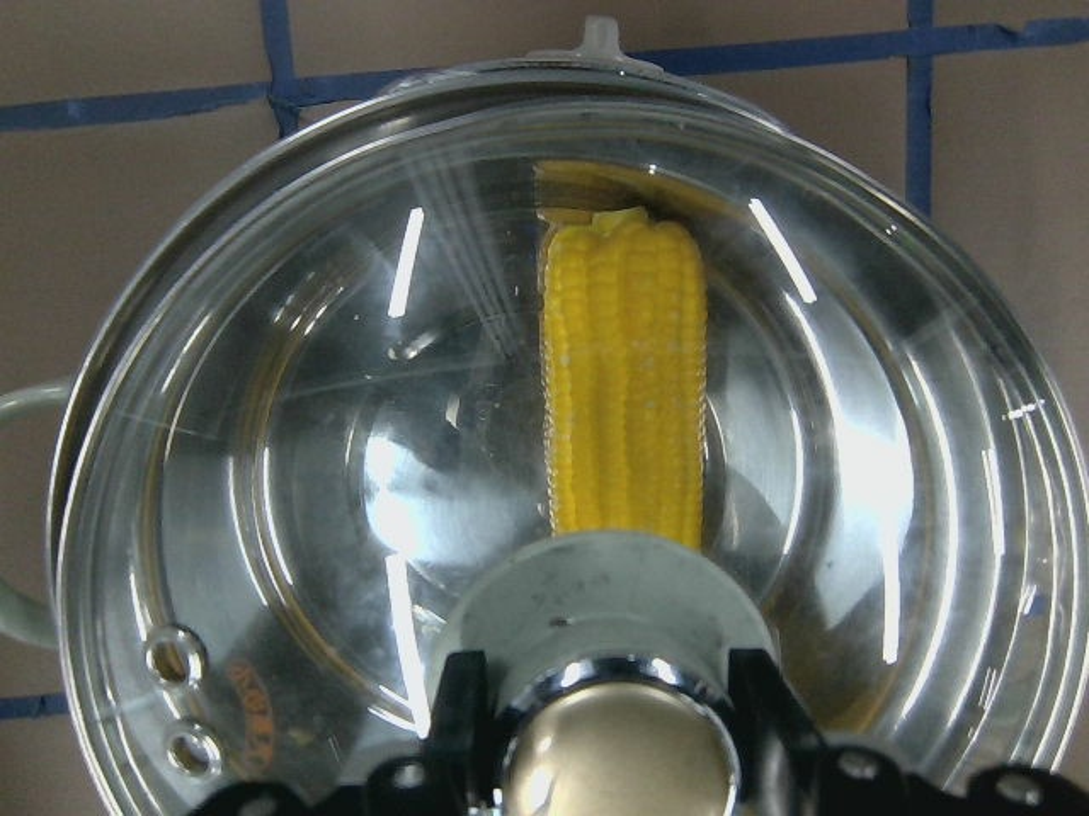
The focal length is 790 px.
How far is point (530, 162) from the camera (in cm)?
17.7
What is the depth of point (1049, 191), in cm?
30.6
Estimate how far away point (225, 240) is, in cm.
16.2
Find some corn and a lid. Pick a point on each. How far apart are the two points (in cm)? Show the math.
Corn: at (625, 298), depth ≈ 21.1 cm
Lid: at (308, 429), depth ≈ 22.7 cm
Difference in the image plane ≈ 9.6 cm
Depth difference = 22.7 − 21.1 = 1.6 cm
Total distance = √(difference in the image plane² + depth difference²) = √(9.6² + 1.6²) = 9.7 cm
